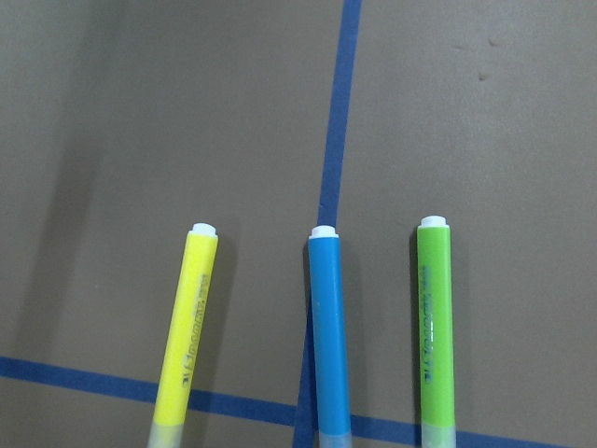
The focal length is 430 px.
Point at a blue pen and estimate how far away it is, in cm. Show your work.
Position in the image: (324, 242)
Endpoints: (313, 338), (344, 336)
Size in pixels = √((344 - 313)² + (338 - 336)²) = 31 px
Physical size ≈ 1.5 cm
Distance from the camera = focal length · physical size / size in pixels = 430 · 1.5 / 31 = 20.8 cm
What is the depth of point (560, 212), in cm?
21.8
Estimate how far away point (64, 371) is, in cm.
22.3
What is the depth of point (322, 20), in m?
0.240
